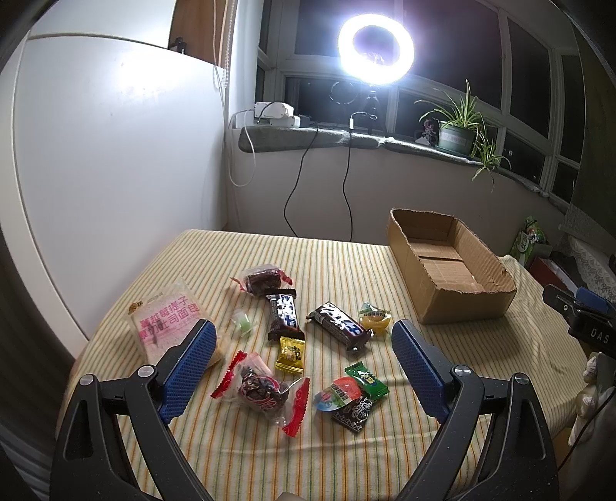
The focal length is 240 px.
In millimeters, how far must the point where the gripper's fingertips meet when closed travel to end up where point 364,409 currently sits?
124

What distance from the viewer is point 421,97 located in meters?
1.082

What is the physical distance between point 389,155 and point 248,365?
0.669m

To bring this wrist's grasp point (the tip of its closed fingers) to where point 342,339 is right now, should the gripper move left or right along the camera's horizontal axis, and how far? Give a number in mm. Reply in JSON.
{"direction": "right", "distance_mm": 44}

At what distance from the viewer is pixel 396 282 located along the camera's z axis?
0.357 m

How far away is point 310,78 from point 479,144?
3.547 feet

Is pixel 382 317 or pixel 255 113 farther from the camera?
pixel 255 113

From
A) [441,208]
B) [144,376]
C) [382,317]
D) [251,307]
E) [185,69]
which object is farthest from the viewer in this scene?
[441,208]

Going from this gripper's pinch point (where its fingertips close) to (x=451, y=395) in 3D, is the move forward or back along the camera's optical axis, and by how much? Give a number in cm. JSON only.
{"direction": "back", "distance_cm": 7.4}

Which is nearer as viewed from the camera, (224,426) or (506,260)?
(224,426)

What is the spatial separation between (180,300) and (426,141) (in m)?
1.378

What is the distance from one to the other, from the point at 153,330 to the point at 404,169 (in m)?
0.733

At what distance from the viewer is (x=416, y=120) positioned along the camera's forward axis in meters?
1.166

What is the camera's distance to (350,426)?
166 mm

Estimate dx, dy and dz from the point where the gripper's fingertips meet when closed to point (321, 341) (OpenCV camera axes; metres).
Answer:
(0.021, 0.062, 0.127)

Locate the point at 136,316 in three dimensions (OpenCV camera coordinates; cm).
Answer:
(-18.7, 6.8, 21.1)

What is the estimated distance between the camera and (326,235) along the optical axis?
779 millimetres

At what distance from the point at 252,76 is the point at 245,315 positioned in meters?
0.915

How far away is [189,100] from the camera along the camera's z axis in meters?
0.404

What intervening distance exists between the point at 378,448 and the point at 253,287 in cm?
23.7

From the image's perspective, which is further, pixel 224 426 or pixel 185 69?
pixel 185 69

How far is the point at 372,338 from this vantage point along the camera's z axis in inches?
10.39

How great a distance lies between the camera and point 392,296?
0.328 m

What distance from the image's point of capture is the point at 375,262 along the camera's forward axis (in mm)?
401

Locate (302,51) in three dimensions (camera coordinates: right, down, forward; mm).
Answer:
(-10, -1189, 1001)

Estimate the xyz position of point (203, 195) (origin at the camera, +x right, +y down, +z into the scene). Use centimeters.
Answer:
(-26.9, -16.2, 58.5)

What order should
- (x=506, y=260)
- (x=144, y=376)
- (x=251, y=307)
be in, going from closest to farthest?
(x=144, y=376)
(x=251, y=307)
(x=506, y=260)
